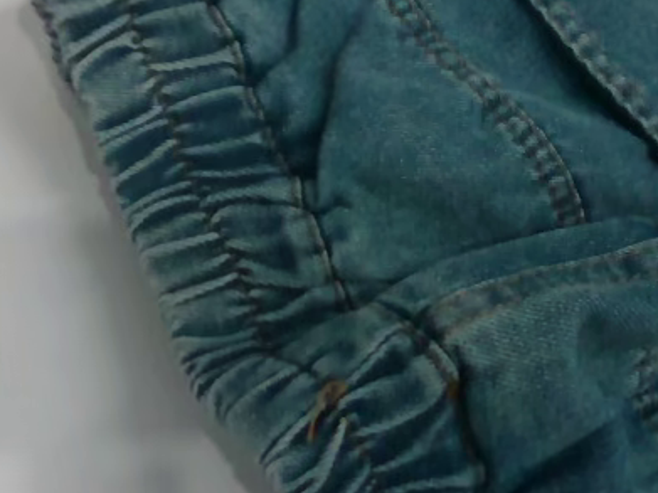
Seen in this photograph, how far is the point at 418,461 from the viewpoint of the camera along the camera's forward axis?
25.7cm

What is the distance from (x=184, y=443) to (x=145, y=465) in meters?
0.011

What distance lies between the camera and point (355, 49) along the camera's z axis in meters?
0.314

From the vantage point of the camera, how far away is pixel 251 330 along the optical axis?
0.277 metres

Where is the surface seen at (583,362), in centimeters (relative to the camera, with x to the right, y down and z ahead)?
(6.6, 3.0, 26.5)

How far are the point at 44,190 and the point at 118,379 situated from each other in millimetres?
59

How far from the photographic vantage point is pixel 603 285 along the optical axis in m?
0.269

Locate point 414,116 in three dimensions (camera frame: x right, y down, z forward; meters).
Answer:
(0.025, -0.038, 0.303)

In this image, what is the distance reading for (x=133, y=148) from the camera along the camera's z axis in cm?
28.8

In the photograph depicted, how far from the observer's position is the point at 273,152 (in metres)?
0.294

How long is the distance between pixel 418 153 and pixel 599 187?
0.189ft

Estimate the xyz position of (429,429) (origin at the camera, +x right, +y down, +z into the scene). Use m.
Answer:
(0.026, 0.047, 0.259)

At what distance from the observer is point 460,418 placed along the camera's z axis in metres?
0.263

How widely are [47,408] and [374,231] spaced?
10.0cm

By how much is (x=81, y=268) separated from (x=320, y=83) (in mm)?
88

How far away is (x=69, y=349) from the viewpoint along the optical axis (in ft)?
0.905

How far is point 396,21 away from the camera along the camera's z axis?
1.060 ft

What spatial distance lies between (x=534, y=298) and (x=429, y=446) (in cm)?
4.8
